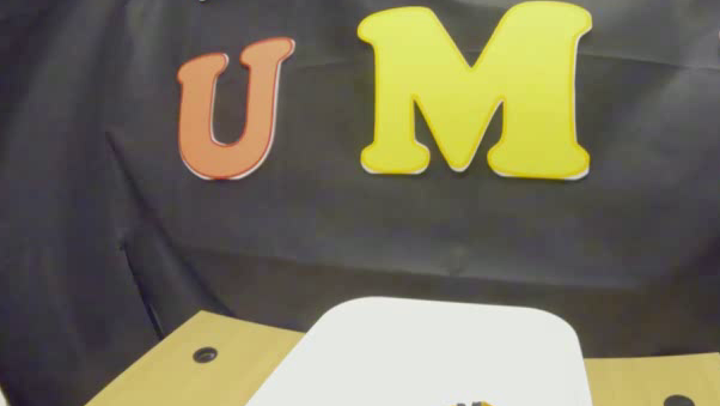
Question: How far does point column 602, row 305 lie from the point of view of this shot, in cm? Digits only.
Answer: 46.1

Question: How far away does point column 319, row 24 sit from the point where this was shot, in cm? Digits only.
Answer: 58.8

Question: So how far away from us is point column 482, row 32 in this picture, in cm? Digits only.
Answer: 47.7

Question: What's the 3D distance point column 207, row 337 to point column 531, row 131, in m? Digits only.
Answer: 0.730

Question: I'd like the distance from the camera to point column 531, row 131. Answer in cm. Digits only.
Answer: 47.2

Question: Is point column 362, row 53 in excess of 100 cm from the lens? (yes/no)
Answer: no

